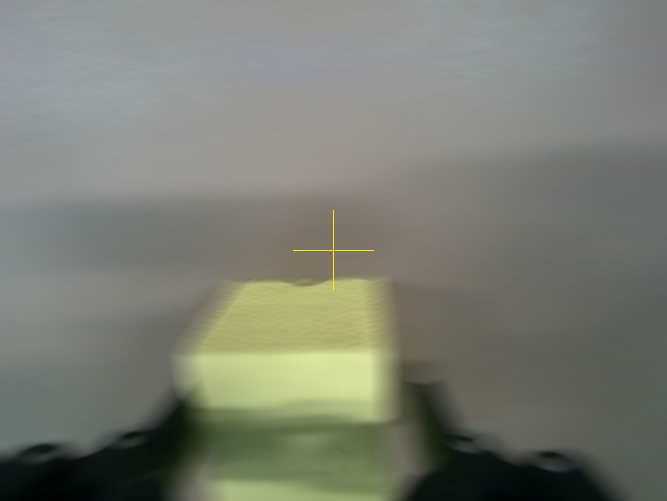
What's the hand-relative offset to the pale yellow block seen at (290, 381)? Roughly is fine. left: 0 inches; up: 1 inch; back: 2 inches
